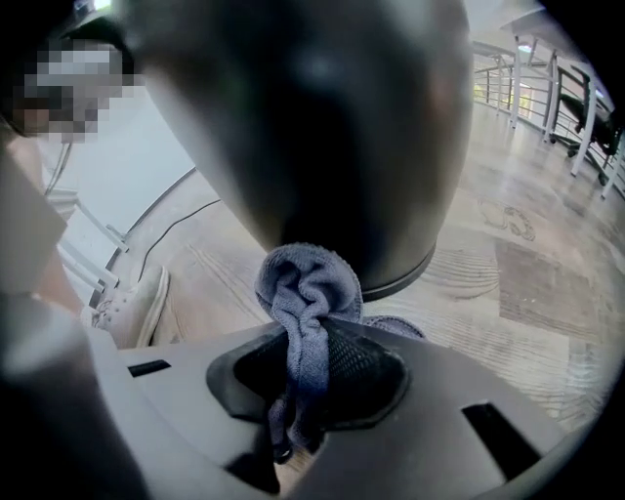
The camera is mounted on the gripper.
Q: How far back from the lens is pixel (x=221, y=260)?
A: around 233 mm
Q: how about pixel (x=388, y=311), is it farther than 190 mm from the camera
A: no
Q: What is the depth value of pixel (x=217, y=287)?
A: around 196 mm
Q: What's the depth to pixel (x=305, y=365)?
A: around 77 mm
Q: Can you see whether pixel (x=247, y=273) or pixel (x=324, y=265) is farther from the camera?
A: pixel (x=247, y=273)
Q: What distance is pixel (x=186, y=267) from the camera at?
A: around 259 mm
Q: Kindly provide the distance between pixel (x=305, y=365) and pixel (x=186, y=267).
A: around 321 mm
